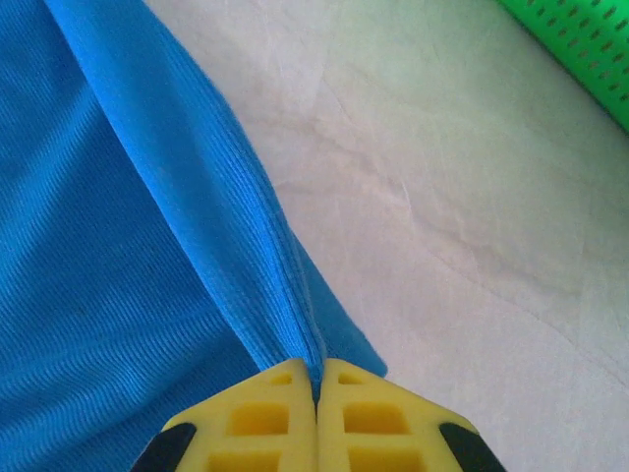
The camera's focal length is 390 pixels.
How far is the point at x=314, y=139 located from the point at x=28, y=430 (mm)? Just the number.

159

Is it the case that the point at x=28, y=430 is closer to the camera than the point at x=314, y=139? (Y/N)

Y

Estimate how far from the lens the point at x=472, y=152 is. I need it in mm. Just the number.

191

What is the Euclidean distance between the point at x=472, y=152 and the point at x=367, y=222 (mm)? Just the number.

67

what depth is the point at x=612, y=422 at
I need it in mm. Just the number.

175

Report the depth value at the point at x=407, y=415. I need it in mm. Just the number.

66

